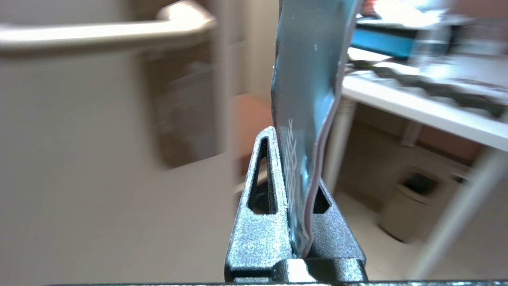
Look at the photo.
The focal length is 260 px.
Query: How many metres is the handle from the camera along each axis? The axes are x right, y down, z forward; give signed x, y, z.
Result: (-0.051, -0.090, 0.184)
